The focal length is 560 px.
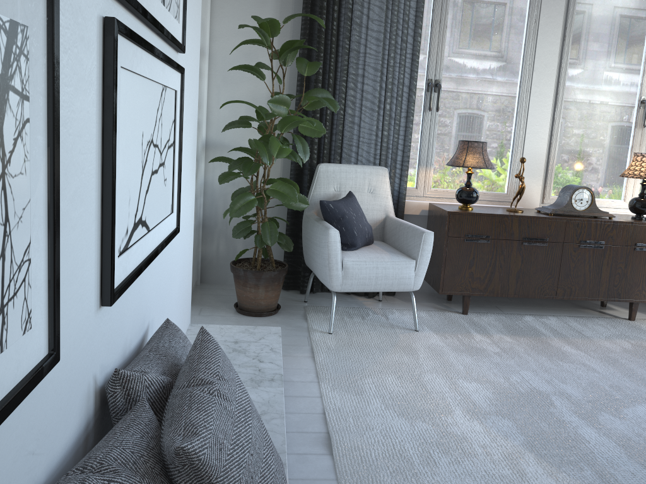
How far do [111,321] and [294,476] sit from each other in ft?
2.64

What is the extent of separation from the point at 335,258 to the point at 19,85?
2.17 m

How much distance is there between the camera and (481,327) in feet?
10.0

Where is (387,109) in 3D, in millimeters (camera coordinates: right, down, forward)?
(384, -652, 3319)

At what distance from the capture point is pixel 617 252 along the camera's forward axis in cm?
325

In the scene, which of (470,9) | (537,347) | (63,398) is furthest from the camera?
(470,9)

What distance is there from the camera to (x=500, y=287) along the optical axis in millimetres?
3215

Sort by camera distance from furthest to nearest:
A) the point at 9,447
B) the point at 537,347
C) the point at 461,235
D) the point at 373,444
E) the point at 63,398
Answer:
the point at 461,235 → the point at 537,347 → the point at 373,444 → the point at 63,398 → the point at 9,447

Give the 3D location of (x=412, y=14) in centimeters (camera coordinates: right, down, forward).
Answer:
(53, -122, 332)

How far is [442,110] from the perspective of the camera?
3545 mm

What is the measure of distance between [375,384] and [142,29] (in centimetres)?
160

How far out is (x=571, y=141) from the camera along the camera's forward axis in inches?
144

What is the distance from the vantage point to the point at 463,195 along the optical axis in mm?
3199

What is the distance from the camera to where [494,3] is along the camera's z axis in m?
3.47

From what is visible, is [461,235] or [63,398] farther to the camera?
[461,235]

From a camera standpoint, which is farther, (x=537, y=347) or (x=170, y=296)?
(x=537, y=347)

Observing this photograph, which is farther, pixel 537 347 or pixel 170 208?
pixel 537 347

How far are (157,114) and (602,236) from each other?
276cm

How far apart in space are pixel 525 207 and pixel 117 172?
3137mm

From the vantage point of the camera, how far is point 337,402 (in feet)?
6.81

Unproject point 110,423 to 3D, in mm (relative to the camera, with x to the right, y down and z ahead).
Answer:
(-443, 427, 1167)

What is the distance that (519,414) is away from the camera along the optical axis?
6.79 feet

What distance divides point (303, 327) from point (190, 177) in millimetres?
1101
